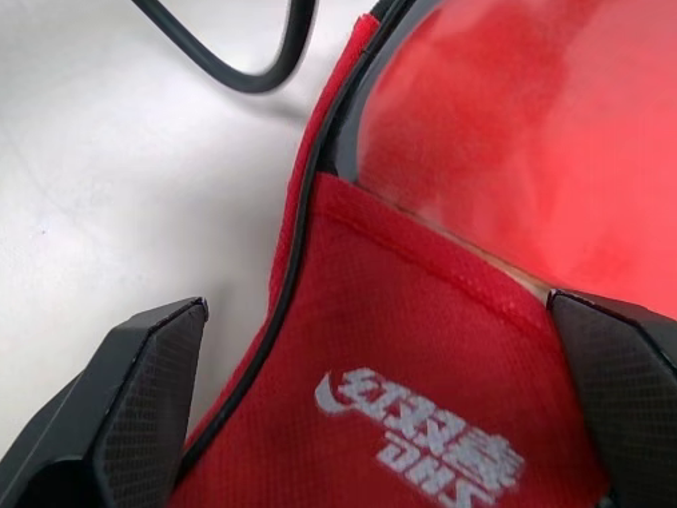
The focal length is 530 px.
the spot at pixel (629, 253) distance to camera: 11.4 centimeters
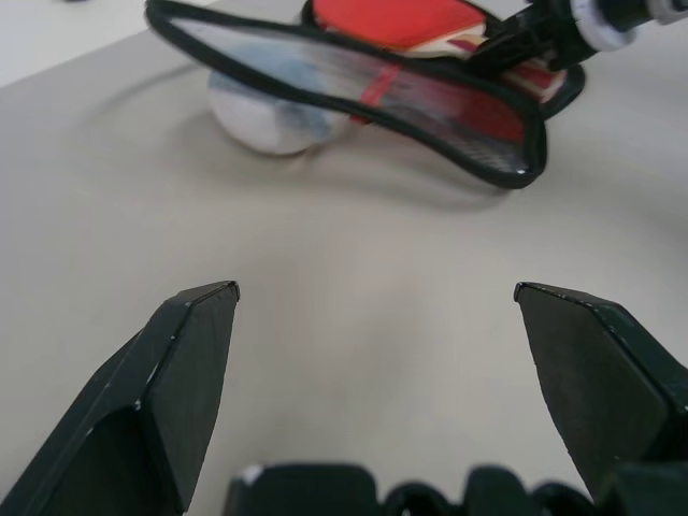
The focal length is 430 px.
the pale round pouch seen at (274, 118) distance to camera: 25.4 centimeters
